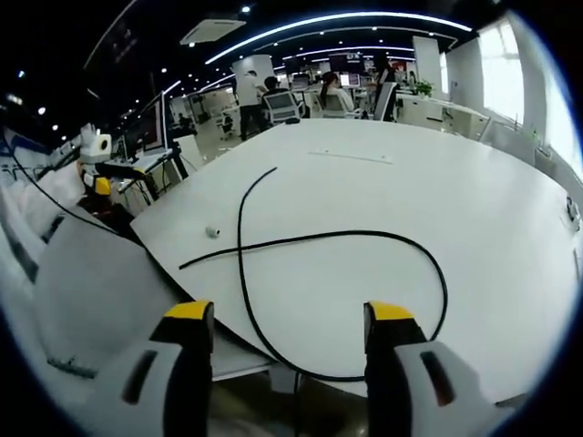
[request] How far away does pixel (158, 141) sit from the point where this was shot in feet? Reply in plain English.
[reply] Somewhere near 1.9 feet.
[request] For the log: distance between pixel (322, 90) and pixel (312, 269) in feet? Reply in plain English.
[reply] Around 8.1 feet.
[request] how far is it pixel (237, 66) to pixel (342, 74)
Use feet. Reply in plain English.
[reply] Roughly 12.7 feet.
[request] Along the viewing direction, how far away is pixel (312, 269) in feet? Reply in plain English.
[reply] Close to 1.0 feet.
